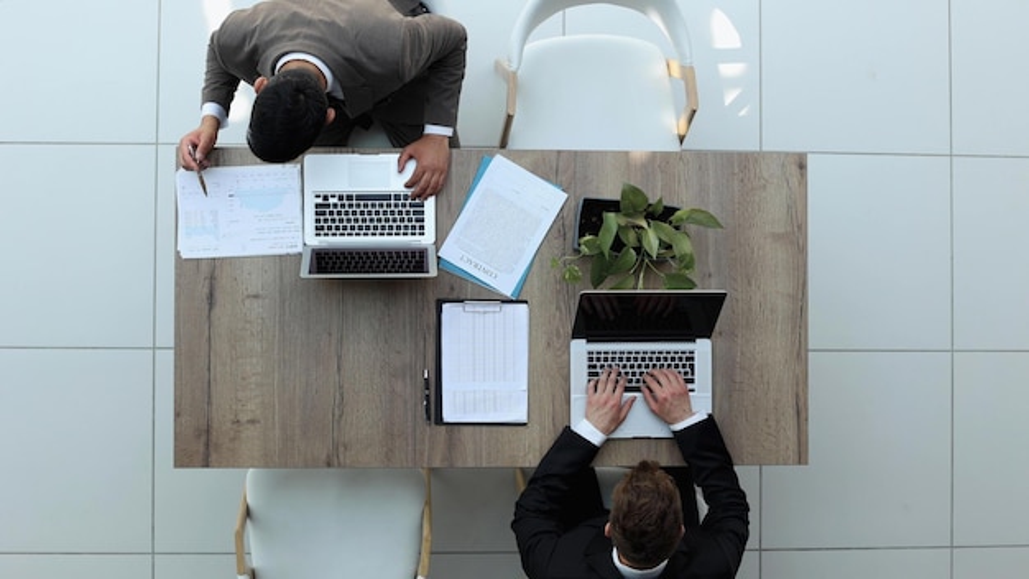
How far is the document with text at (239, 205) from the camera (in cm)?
216.2
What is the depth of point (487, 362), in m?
2.176
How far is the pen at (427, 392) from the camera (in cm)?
215.6
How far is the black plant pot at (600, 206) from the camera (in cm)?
219.1
